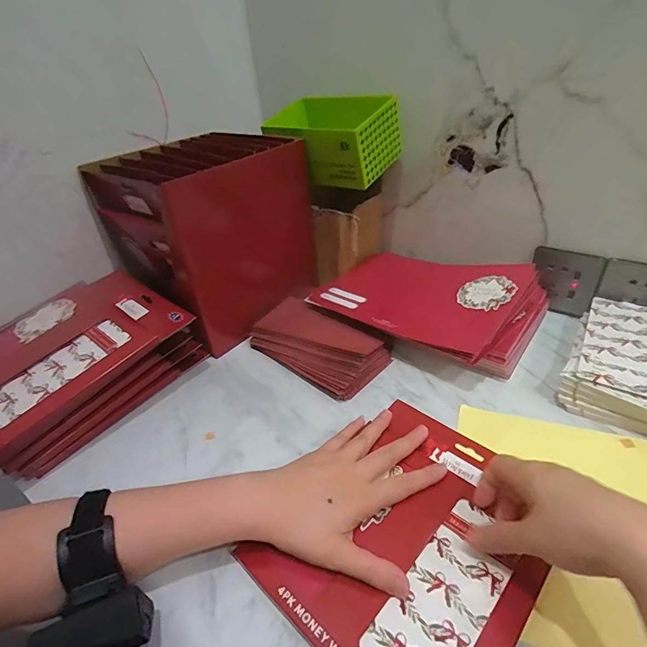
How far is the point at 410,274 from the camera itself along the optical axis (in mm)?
618

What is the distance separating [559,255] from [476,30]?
30.1 cm

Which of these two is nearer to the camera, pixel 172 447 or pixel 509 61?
pixel 172 447

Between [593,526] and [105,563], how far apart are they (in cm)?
31.6

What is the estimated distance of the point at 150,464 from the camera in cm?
41.9

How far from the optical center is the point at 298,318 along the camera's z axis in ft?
1.917

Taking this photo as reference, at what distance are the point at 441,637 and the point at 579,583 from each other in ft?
0.387

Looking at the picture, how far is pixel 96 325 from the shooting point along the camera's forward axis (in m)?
0.469

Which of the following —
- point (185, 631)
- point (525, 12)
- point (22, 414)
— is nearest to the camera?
point (185, 631)

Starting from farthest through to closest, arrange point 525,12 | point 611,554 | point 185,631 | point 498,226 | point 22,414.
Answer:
point 498,226 → point 525,12 → point 22,414 → point 185,631 → point 611,554

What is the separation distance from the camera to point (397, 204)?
2.200 feet

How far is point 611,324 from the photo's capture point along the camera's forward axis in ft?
1.608

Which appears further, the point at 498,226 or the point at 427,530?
the point at 498,226

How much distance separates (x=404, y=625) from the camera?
0.278 meters

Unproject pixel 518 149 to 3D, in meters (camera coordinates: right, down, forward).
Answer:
(0.253, -0.225, 0.525)

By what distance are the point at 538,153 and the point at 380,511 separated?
18.55 inches

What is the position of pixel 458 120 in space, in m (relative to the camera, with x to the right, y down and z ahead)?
(0.184, -0.275, 0.551)

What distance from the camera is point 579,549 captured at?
22.3cm

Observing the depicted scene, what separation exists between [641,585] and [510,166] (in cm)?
49.0

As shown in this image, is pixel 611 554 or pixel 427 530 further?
pixel 427 530

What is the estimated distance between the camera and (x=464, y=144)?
56.3 cm

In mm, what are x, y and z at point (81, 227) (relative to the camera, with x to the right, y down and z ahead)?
(-337, -133, 559)

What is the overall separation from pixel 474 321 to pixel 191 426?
0.353 m
